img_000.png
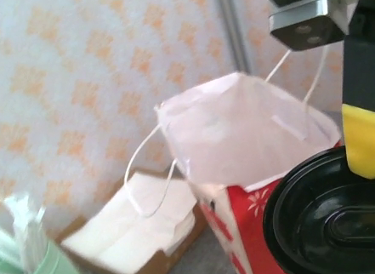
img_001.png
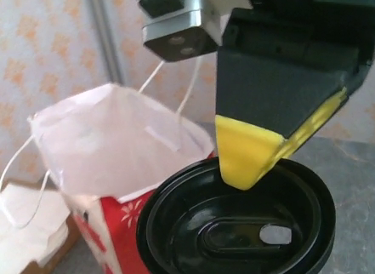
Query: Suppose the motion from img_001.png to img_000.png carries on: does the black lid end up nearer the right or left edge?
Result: right
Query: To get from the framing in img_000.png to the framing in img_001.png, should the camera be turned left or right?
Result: right
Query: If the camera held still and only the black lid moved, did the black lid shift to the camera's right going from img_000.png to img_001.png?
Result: no
